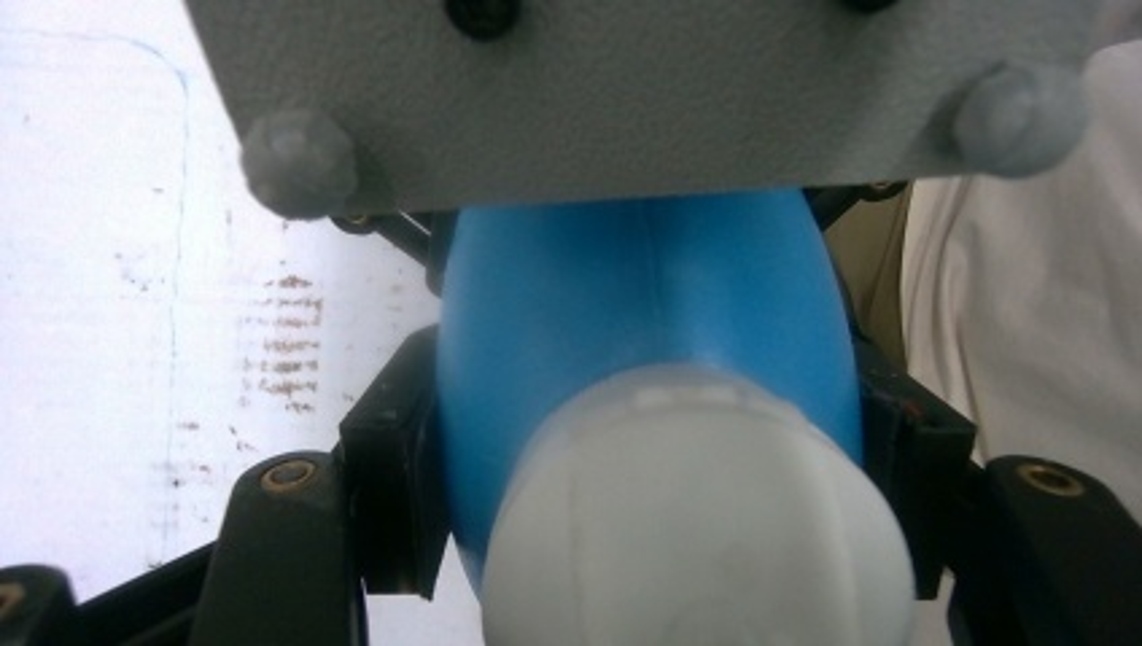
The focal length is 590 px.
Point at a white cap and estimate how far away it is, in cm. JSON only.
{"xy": [696, 531], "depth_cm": 5.2}
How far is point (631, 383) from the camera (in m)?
0.064
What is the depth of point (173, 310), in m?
0.310
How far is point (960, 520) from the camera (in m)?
0.074
